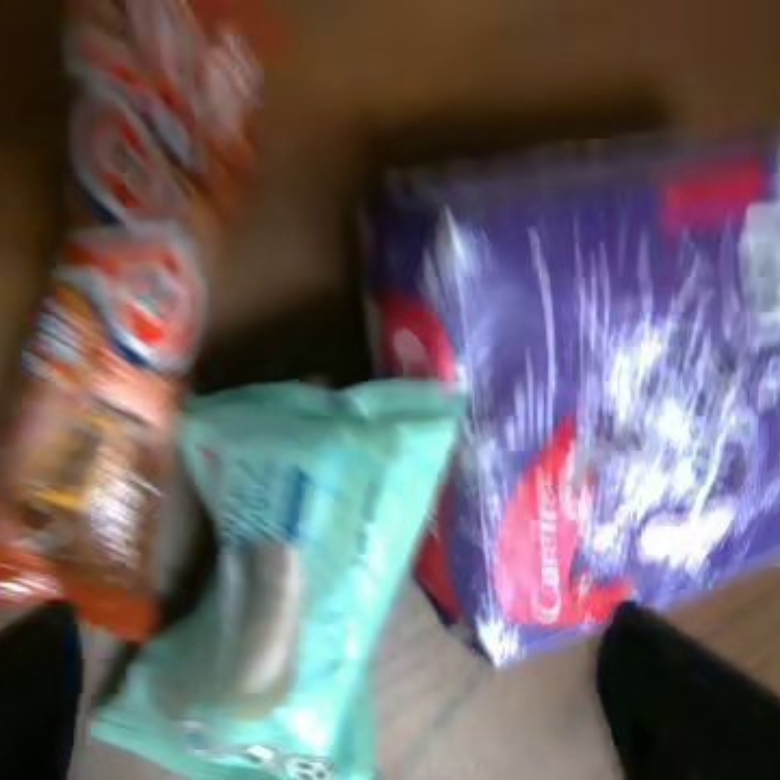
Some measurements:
For the fingers to point straight at the purple packet, how much horizontal and vertical travel is needed? (in inches) Leave out the unit. Count left and up as positive.
Answer: [-2.4, 0.9]
The distance from the gripper fingertips to the pale teal pack is what? (in inches) Leave out the unit.
Answer: 3.1
Is the purple packet beyond where the jaws end up after a 2 inches advance along their pointing direction? (Y/N)
Answer: Y
